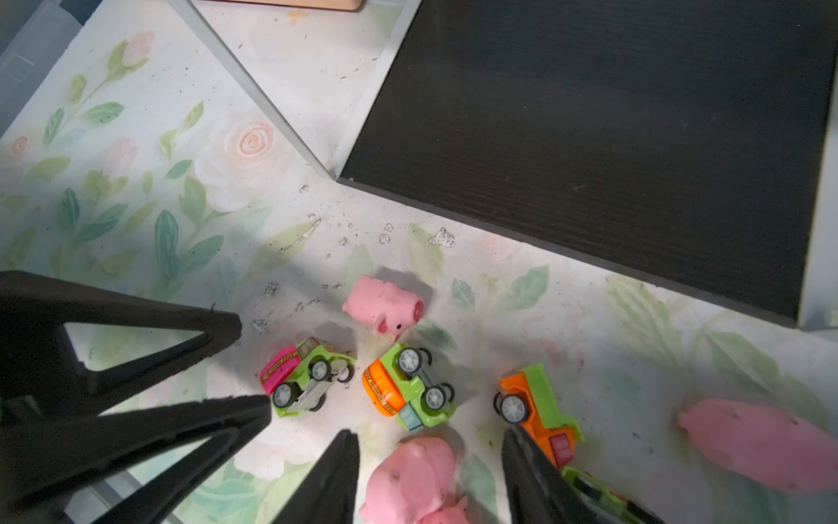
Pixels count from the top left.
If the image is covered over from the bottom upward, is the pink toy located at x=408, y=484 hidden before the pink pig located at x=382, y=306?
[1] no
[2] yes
2
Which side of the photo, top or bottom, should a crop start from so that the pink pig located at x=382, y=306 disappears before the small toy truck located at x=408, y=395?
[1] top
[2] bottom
1
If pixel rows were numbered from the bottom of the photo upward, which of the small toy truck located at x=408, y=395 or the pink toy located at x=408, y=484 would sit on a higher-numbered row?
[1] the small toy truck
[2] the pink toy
1
